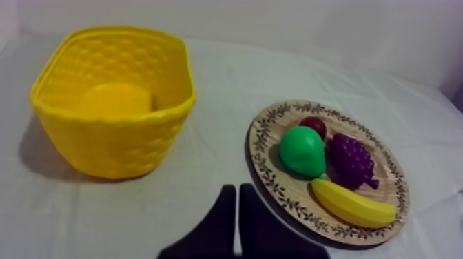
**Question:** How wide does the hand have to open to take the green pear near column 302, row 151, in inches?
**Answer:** About 2.6 inches, judging by the image.

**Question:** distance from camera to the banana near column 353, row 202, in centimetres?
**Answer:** I'd say 32.7 centimetres.

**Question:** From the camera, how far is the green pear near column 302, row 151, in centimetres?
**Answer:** Its depth is about 36.5 centimetres.

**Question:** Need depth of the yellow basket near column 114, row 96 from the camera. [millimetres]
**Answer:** Maybe 418 millimetres.

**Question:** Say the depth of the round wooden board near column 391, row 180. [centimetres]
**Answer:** Depth: 43.3 centimetres.

